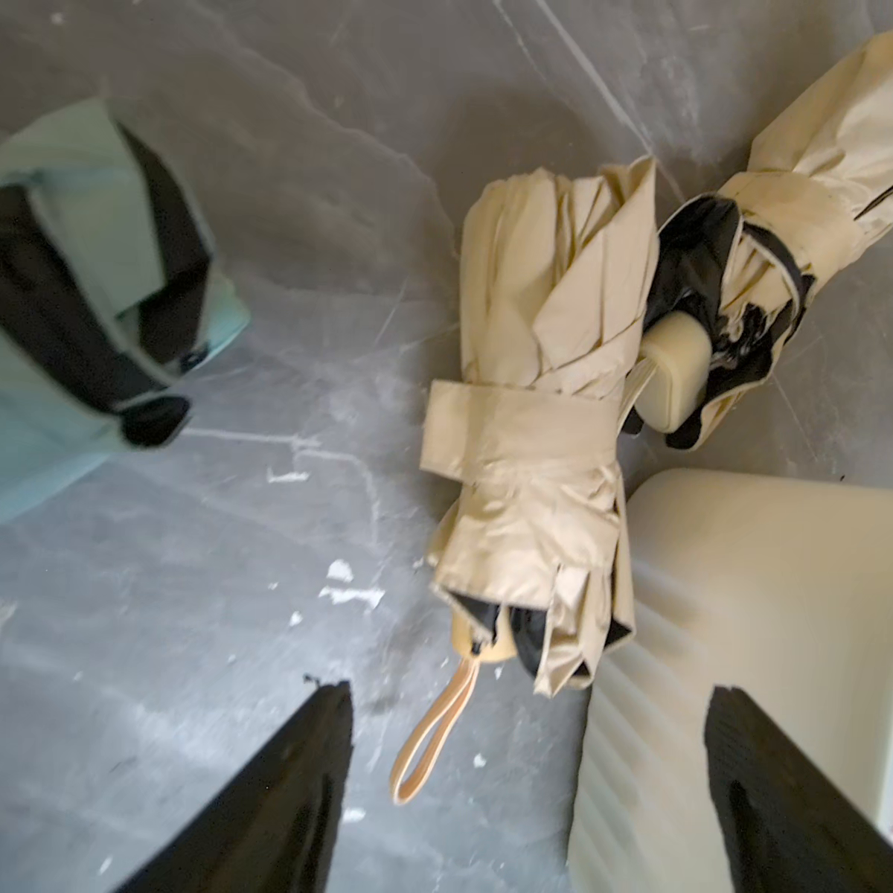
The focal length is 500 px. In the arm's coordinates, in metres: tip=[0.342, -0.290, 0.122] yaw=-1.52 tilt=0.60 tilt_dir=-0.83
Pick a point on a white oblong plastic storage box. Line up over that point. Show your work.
White oblong plastic storage box: pixel (769, 581)
Going straight down, the gripper lands at: (385, 542)
Offset right in the image ≈ 0.108 m
Offset up in the image ≈ -0.003 m
Image right, in the arm's axes = (cos(yaw), sin(yaw)) = (cos(-1.52), sin(-1.52)) = (0.051, -0.999)
Image up, in the arm's axes = (-sin(yaw), cos(yaw)) = (0.999, 0.051)
Move = offset right × image right + offset up × image up = 0.108 × (0.051, -0.999) + (-0.003) × (0.999, 0.051) = (0.003, -0.108) m
Target = tip + move = (0.342, -0.290) + (0.003, -0.108) = (0.345, -0.398) m
Distance to move = √(0.003² + (-0.108)²) = 0.108 m
Already lined up (within 0.02 m)? 0.108 ≥ 0.02, so no
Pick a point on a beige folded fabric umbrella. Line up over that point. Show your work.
Beige folded fabric umbrella: pixel (538, 432)
Going straight down, the gripper lands at: (385, 542)
Offset right in the image ≈ 0.038 m
Offset up in the image ≈ 0.044 m
Image right, in the arm's axes = (cos(yaw), sin(yaw)) = (cos(-1.52), sin(-1.52)) = (0.051, -0.999)
Image up, in the arm's axes = (-sin(yaw), cos(yaw)) = (0.999, 0.051)
Move = offset right × image right + offset up × image up = 0.038 × (0.051, -0.999) + 0.044 × (0.999, 0.051) = (0.046, -0.036) m
Target = tip + move = (0.342, -0.290) + (0.046, -0.036) = (0.388, -0.326) m
Distance to move = √(0.046² + (-0.036)²) = 0.058 m
Already lined up (within 0.02 m)? 0.058 ≥ 0.02, so no
